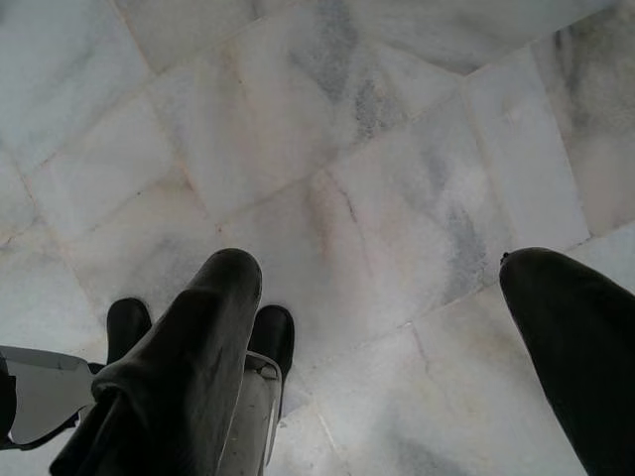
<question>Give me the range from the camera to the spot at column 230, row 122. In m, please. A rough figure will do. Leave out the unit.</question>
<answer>0.66</answer>
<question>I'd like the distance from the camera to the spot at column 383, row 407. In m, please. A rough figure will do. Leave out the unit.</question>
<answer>0.63</answer>
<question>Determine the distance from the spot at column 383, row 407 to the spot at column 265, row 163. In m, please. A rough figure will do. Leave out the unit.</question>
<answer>0.43</answer>
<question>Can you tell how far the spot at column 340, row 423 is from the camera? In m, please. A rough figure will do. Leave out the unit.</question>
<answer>0.63</answer>
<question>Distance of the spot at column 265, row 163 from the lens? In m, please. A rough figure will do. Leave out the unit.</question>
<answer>0.65</answer>
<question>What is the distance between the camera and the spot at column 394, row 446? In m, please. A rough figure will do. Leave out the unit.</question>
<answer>0.62</answer>
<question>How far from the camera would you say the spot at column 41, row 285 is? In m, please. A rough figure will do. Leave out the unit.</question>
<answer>0.67</answer>
